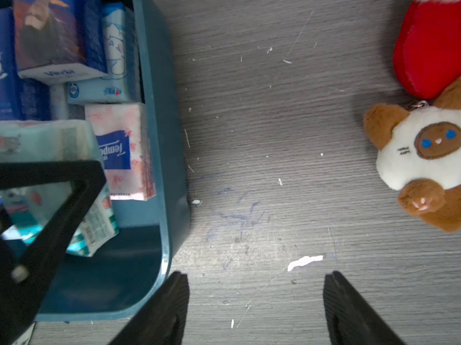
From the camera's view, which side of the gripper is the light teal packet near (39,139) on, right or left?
left
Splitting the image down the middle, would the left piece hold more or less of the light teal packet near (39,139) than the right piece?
more
